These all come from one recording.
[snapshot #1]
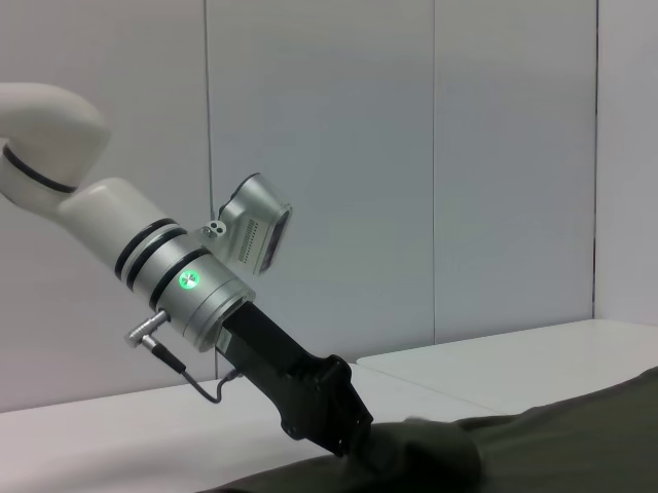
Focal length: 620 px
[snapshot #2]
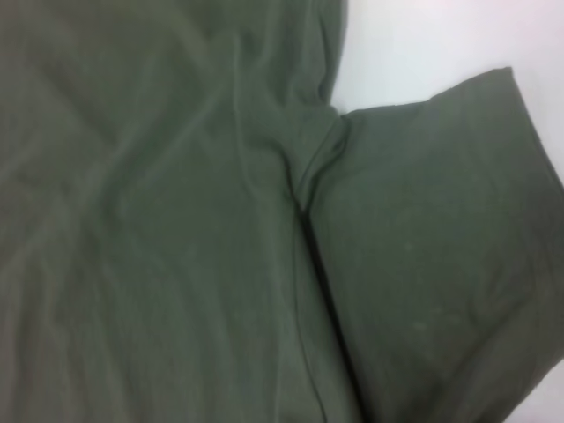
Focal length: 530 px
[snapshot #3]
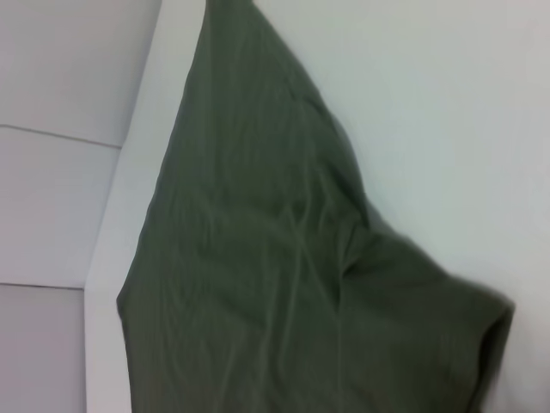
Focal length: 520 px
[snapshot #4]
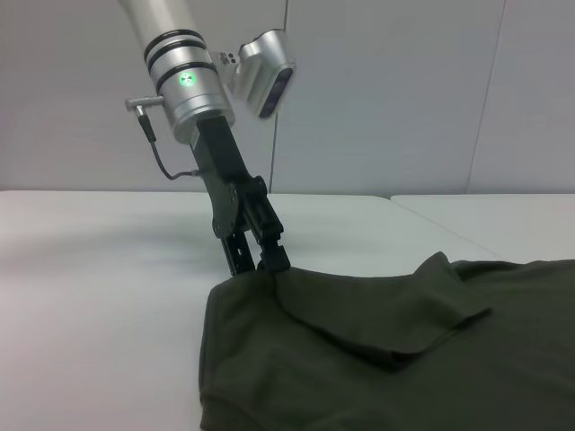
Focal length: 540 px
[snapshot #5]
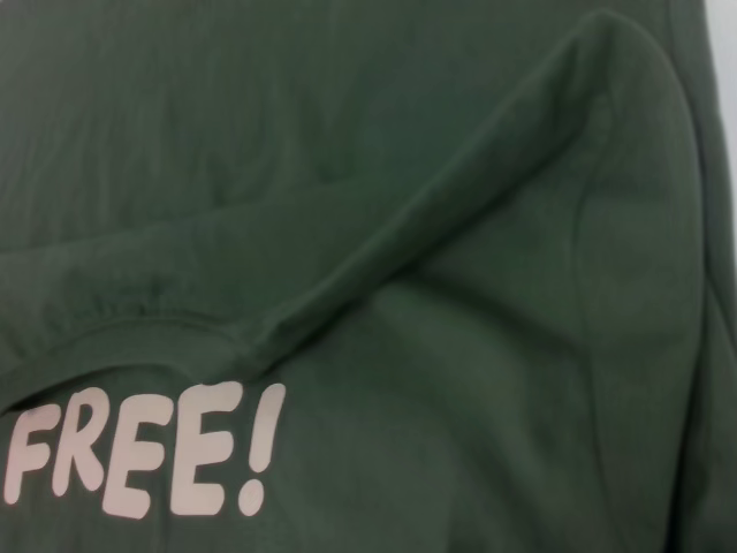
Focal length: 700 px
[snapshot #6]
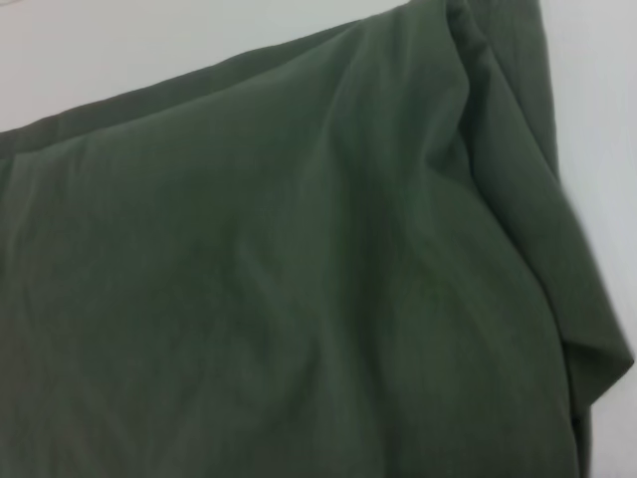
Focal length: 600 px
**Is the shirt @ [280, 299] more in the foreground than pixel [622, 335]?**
no

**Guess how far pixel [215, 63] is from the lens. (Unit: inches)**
approx. 12.9 in

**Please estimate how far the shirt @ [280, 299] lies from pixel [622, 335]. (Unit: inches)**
approx. 5.1 in

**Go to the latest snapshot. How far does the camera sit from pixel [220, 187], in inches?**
approx. 11.6 in

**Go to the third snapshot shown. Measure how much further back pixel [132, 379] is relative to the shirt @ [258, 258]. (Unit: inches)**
approx. 12.1 in

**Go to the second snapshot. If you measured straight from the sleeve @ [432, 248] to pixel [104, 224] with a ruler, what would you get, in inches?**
approx. 6.9 in

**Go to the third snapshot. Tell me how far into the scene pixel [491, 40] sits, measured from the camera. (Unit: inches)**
approx. 9.2 in

